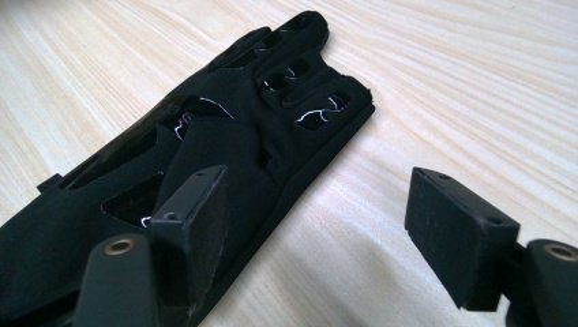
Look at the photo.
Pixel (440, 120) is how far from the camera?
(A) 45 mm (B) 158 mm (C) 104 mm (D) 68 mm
B
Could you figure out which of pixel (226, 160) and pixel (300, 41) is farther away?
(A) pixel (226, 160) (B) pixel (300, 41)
B
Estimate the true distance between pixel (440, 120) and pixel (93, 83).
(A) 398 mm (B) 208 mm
B
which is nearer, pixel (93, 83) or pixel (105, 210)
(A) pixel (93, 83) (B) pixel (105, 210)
B
